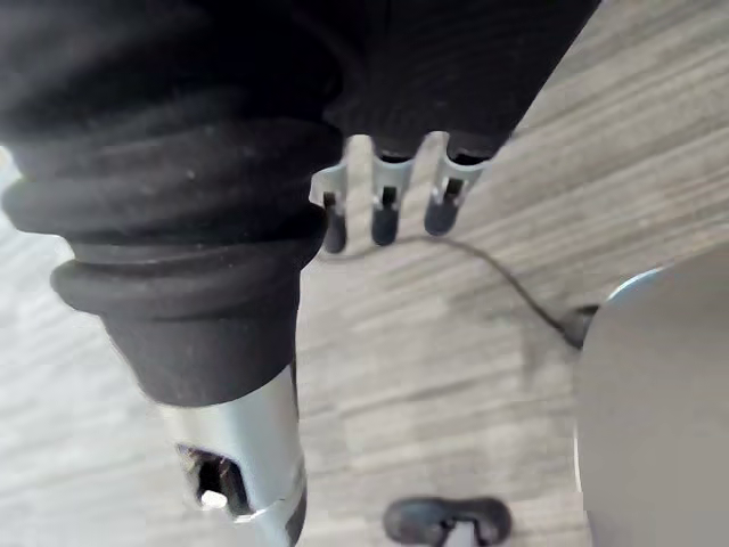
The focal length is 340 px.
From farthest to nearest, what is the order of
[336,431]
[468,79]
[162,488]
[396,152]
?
[162,488]
[336,431]
[396,152]
[468,79]

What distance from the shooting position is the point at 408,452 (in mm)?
572

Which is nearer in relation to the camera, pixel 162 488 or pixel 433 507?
pixel 433 507

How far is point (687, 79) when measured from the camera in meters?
0.497

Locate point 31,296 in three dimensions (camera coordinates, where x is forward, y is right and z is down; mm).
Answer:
(1078, -1022, 30)

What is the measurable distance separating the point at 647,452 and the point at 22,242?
160.6 cm

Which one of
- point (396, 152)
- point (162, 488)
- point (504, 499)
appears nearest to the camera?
point (396, 152)

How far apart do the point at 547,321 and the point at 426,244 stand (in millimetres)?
224

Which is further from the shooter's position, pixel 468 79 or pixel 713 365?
pixel 713 365

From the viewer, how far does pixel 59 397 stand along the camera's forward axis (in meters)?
0.955

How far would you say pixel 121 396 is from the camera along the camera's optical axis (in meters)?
0.857

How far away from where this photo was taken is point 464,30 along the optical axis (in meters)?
0.063

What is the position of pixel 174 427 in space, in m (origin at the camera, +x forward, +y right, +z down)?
(0.064, -0.034, 0.026)

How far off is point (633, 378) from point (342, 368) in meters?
0.533

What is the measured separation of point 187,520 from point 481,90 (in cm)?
92.5

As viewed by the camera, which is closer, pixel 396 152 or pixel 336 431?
pixel 396 152

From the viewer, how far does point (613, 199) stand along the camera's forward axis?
51.3cm

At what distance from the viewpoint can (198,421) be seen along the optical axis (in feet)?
0.204

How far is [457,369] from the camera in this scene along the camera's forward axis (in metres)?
0.559

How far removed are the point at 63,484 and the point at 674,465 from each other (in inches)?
50.02

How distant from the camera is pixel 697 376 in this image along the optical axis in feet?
0.384

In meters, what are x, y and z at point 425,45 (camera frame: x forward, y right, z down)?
(0.065, 0.013, -0.045)

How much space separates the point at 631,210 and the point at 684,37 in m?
0.282
